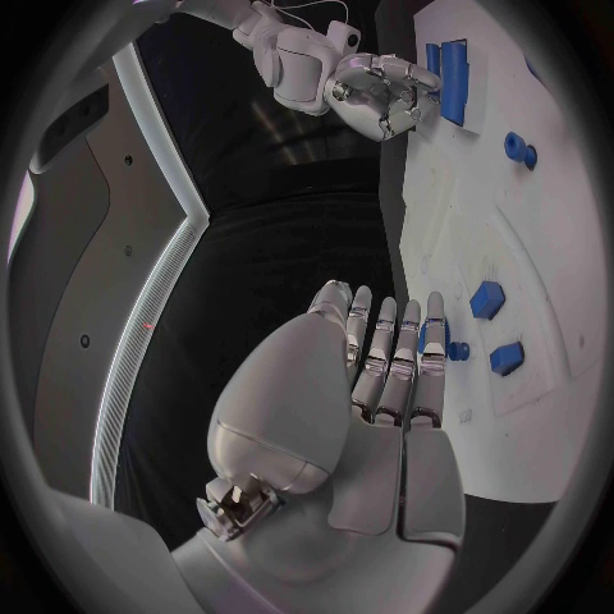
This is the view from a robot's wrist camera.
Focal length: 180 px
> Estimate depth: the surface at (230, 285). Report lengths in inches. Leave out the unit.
41.7
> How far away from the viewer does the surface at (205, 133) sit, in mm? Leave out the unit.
940
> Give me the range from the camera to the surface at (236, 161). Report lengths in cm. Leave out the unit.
113.5
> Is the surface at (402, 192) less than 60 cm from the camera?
yes
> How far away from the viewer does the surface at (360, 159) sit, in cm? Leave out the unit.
96.4
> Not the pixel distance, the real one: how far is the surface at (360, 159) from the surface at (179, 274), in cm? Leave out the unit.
166.5
